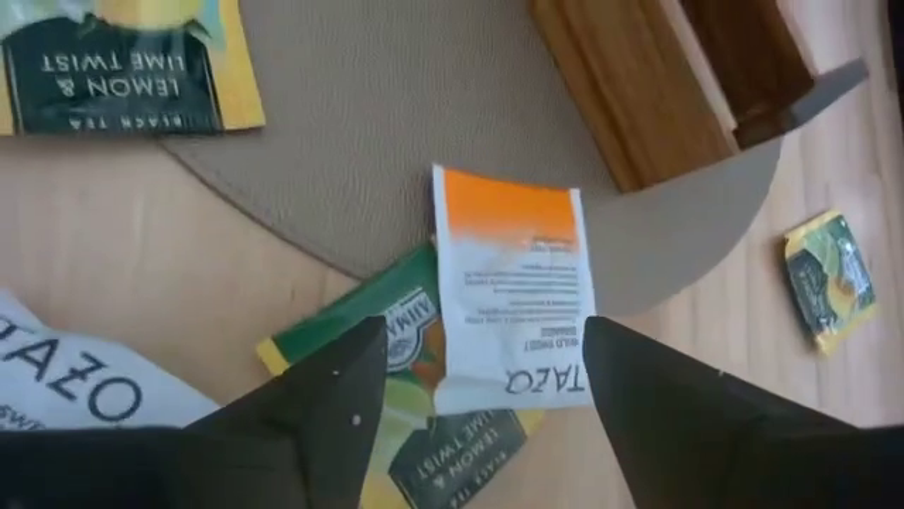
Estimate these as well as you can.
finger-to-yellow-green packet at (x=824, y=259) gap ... 9.5 inches
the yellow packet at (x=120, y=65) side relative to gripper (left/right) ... left
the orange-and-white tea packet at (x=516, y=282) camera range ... 6.0 inches
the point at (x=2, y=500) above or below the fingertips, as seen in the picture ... below
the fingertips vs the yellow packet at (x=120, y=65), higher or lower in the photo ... lower
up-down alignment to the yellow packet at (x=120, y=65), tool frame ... 2.4 inches up
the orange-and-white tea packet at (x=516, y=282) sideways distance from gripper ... 0.5 inches right
